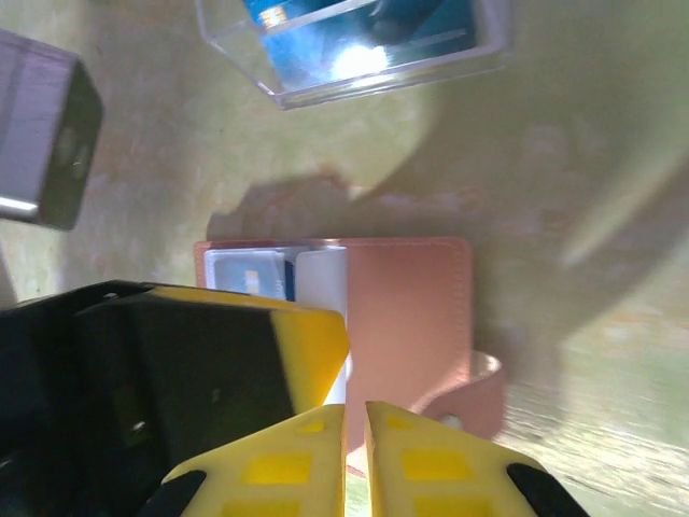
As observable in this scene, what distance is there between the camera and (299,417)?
0.083m

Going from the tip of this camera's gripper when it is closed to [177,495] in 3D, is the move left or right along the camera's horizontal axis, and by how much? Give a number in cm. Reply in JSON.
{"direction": "left", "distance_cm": 2.5}

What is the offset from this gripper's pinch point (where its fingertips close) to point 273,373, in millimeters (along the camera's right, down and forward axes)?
(-21, -7, 17)

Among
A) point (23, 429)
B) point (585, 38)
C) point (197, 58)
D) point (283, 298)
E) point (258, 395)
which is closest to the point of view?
point (23, 429)

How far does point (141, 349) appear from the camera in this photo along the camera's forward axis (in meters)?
0.100

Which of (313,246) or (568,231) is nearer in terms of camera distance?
(568,231)

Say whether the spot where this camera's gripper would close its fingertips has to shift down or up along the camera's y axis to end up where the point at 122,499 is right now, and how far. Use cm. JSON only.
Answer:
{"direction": "down", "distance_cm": 2.2}

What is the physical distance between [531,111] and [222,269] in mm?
155

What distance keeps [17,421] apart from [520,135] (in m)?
0.159

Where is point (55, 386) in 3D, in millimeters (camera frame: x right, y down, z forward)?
(-61, 27, 87)

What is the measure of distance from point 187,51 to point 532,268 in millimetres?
213

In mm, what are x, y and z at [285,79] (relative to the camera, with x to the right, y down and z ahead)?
(-27, -80, 185)

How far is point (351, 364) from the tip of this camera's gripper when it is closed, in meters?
0.087

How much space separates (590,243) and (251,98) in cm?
16.6

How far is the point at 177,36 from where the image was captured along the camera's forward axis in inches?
9.30

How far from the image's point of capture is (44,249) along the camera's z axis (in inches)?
13.91

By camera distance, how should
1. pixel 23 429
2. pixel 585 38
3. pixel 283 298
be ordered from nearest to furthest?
pixel 23 429 → pixel 585 38 → pixel 283 298

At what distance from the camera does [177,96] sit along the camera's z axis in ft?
0.790

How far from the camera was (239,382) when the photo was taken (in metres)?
0.107

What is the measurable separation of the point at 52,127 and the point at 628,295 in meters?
0.167

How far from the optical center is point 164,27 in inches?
9.51

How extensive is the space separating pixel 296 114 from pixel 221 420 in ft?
0.463

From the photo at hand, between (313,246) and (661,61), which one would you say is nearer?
(661,61)

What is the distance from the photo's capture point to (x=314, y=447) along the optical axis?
0.070 m

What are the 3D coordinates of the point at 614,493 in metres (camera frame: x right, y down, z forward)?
(0.090, 0.079, 0.139)

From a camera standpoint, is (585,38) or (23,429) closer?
(23,429)

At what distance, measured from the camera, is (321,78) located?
179 millimetres
